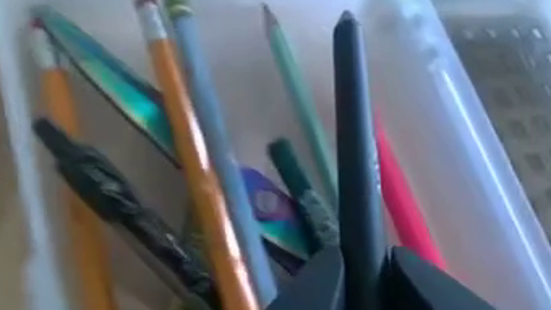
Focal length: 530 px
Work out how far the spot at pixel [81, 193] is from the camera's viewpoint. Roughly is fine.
about 5 inches

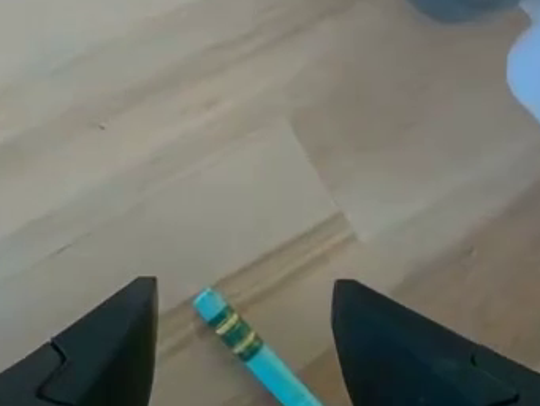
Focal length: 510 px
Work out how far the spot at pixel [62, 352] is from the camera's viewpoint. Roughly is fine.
about 3 inches

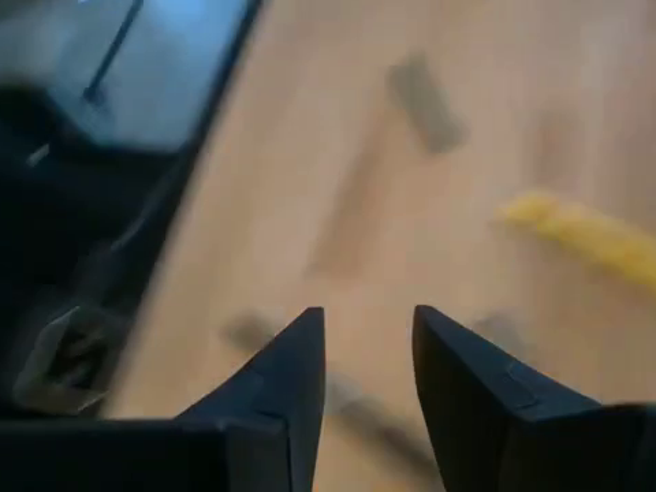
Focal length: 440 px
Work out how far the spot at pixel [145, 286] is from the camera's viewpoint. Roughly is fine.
about 11 inches

